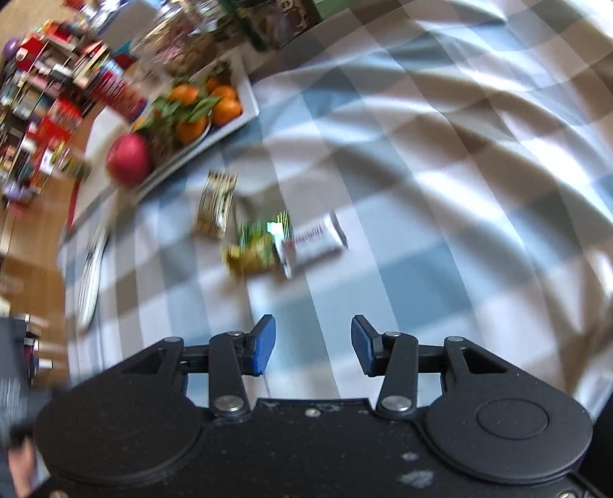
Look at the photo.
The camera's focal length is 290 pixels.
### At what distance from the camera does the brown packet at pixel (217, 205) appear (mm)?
292 mm

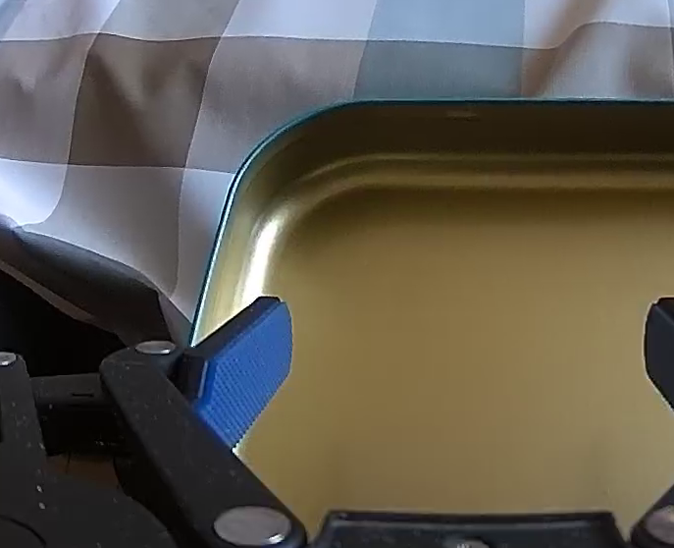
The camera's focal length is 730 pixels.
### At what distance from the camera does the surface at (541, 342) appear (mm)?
203 mm

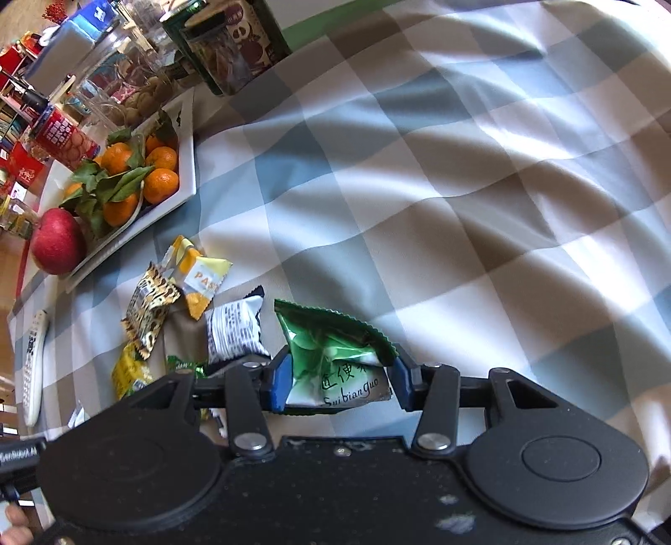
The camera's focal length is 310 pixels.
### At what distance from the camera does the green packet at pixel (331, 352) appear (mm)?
130 mm

